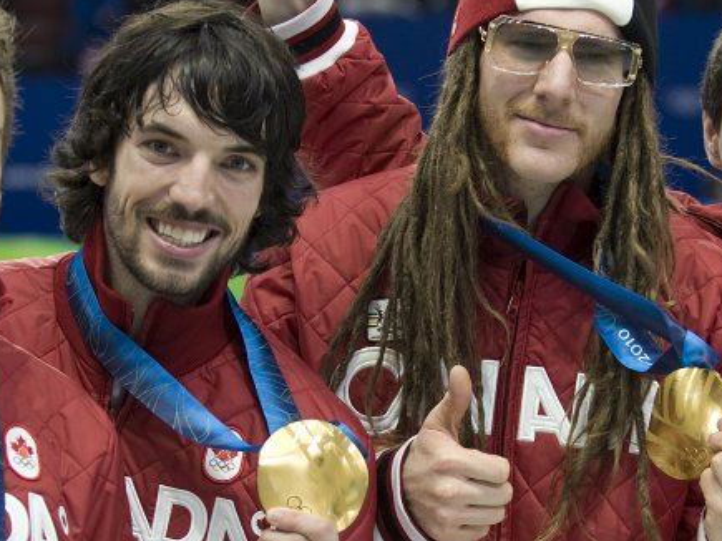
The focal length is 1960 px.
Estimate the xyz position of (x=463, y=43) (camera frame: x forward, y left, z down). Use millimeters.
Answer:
(2791, -147, -321)

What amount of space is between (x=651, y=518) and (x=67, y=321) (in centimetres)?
80

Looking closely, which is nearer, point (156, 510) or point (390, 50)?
point (156, 510)

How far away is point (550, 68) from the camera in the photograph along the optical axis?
264 cm

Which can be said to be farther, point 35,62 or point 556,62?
point 35,62

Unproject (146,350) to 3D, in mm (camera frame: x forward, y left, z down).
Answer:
(2486, 270, 102)

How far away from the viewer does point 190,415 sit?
7.72ft

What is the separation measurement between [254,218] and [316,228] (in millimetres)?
243

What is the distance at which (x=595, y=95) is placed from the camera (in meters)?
2.67

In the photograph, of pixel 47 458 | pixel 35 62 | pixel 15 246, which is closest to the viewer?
pixel 47 458

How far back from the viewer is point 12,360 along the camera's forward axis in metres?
2.33

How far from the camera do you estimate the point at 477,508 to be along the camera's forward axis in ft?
7.68

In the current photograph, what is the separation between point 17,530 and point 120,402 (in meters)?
0.34

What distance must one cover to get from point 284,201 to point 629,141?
0.49m

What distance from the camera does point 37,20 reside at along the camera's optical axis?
46.8 ft

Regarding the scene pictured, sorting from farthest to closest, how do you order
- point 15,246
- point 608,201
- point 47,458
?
1. point 15,246
2. point 608,201
3. point 47,458

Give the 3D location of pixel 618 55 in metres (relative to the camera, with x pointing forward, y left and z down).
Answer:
(2.70, -0.35, -0.30)

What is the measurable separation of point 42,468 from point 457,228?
687mm

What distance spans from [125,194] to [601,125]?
66 cm

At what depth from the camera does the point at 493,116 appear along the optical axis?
2698 millimetres

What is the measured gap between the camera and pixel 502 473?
2.33m

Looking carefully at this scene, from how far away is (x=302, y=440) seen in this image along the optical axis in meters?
2.18
